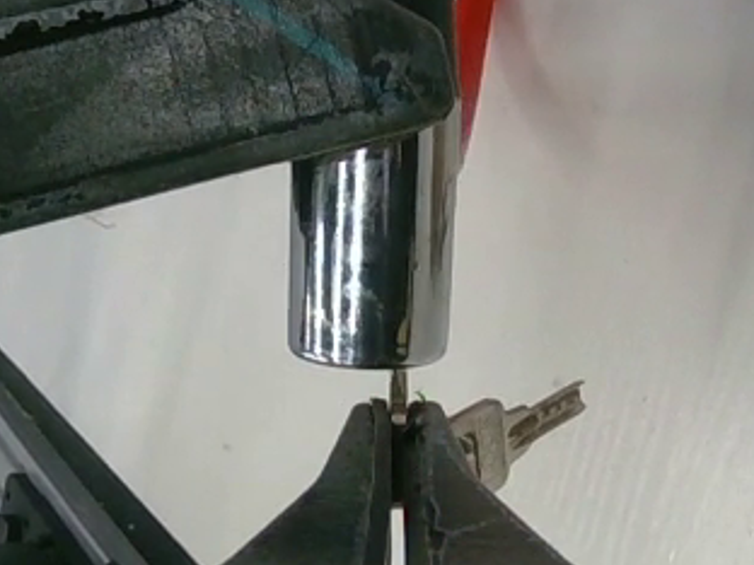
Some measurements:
Q1. From the camera's view, to catch the key @ (496,435) before it topples sideways into the chrome cylinder @ (373,211), put the support on its left or right side?
A1. Left.

Q2. If x-coordinates increased from the right edge toward the left edge, would the key @ (496,435) have a higher x-coordinate than the chrome cylinder @ (373,211)?
A2. No.

